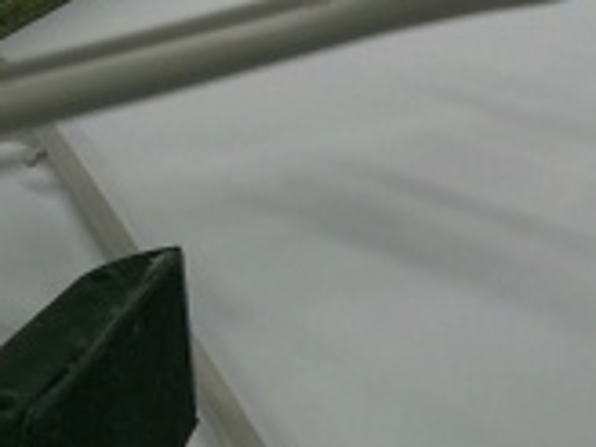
**Question:** Compare the depth of the surface at (x=579, y=434) and the surface at (x=241, y=121). Which is farther?
A: the surface at (x=241, y=121) B: the surface at (x=579, y=434)
**Answer:** A

**Question:** Tell me how far into the scene the surface at (x=459, y=150) sits, measured from the camera.
A: 0.18 metres B: 0.33 metres C: 0.10 metres D: 0.05 metres
**Answer:** B

**Question:** Camera-to-surface at (x=405, y=234) range?
A: 0.30 metres B: 0.14 metres
**Answer:** A

**Question:** Estimate the real-world distance between the surface at (x=568, y=150) and the surface at (x=365, y=147).
A: 0.16 metres B: 0.09 metres C: 0.27 metres
**Answer:** B

**Question:** Tell me the distance from the viewpoint to the surface at (x=365, y=147).
A: 0.35 metres B: 0.17 metres
**Answer:** A

**Question:** The surface at (x=579, y=434) to the surface at (x=241, y=121), how far?
A: 0.67 metres B: 0.22 metres C: 1.17 metres D: 0.39 metres
**Answer:** B

